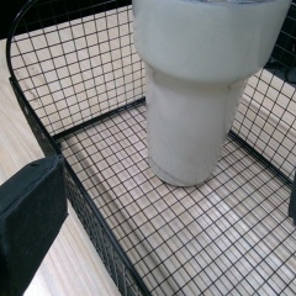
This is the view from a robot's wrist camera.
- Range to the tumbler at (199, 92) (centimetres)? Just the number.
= 18.0
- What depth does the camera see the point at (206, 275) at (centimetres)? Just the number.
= 23.3
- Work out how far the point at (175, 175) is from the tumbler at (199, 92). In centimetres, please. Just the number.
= 11.0
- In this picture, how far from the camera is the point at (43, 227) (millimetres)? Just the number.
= 80
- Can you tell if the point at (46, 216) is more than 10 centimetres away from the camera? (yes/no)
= no
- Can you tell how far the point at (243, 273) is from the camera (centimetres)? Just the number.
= 23.5
